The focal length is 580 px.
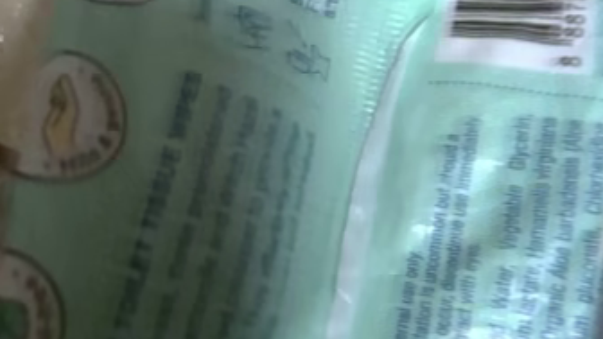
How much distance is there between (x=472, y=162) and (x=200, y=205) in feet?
0.106

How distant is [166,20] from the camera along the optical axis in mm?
64

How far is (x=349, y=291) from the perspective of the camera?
0.065 m

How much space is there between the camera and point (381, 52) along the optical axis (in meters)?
0.072

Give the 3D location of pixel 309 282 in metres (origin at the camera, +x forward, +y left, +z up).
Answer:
(0.064, -0.001, -0.012)

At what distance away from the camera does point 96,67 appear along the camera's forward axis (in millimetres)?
61

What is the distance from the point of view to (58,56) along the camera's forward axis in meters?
0.061

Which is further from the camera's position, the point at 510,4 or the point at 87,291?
the point at 510,4

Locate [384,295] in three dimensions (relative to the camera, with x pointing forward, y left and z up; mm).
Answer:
(66, -9, -14)

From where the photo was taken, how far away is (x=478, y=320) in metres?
0.067

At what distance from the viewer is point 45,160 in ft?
0.194

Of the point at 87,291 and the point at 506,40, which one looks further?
the point at 506,40

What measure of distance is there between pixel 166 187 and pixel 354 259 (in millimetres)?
22

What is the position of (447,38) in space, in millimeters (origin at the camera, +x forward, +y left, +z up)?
(75, -18, 16)

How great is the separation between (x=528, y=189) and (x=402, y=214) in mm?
16

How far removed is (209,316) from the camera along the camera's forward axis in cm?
5.9

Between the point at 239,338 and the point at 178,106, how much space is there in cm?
2.5

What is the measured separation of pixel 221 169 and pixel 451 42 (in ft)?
0.110

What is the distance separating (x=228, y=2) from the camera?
6.7cm

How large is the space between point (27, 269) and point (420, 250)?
4.2 centimetres
